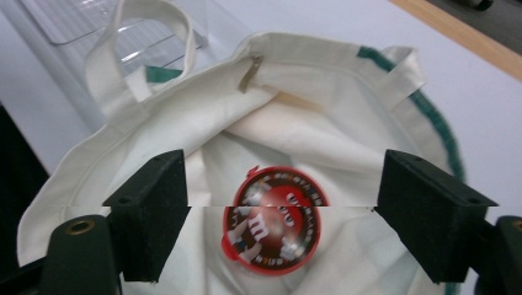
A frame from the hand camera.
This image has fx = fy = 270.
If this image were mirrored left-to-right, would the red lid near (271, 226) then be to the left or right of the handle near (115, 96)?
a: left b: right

a

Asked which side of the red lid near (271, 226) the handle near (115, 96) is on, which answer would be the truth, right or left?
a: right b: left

b

